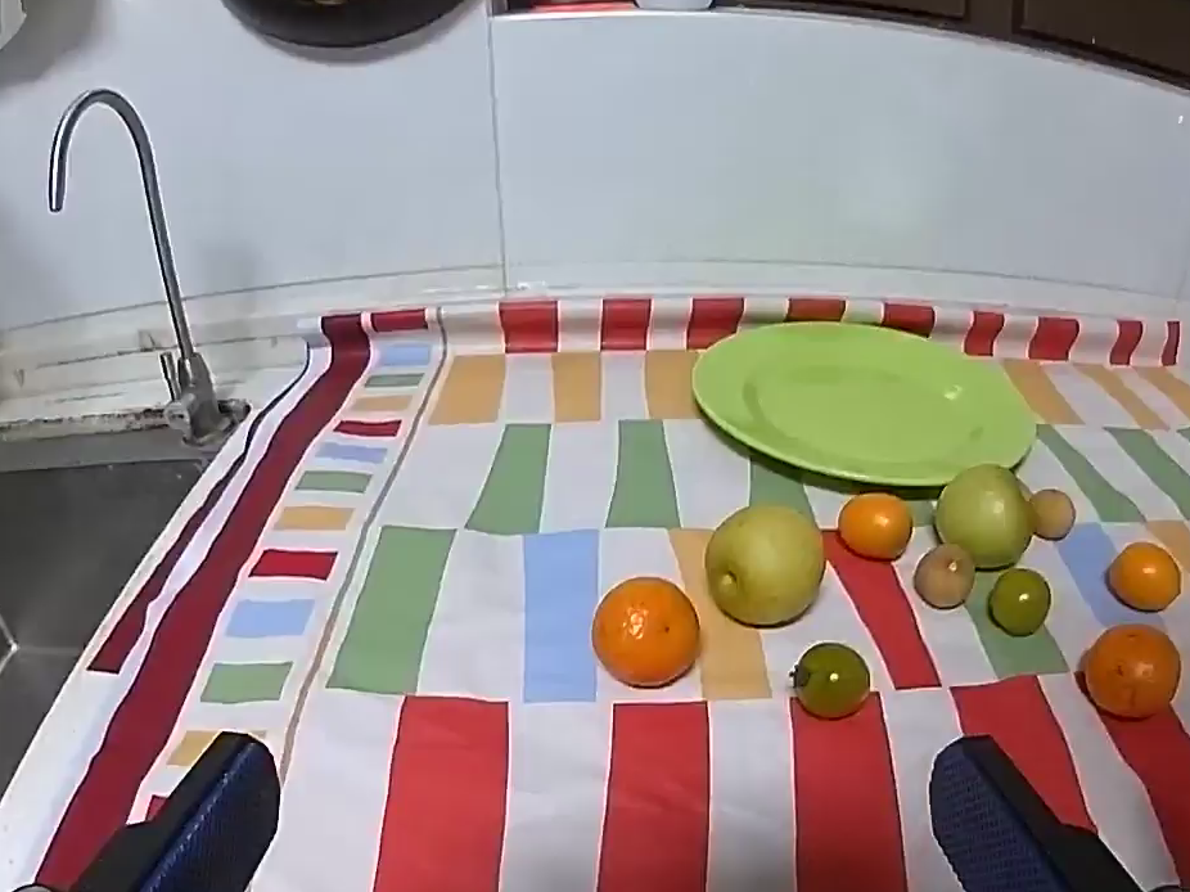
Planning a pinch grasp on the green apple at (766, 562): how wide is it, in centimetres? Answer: 5 cm
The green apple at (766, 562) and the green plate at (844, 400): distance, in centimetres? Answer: 22 cm
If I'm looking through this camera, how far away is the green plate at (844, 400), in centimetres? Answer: 48 cm
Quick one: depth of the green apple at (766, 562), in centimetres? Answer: 30 cm
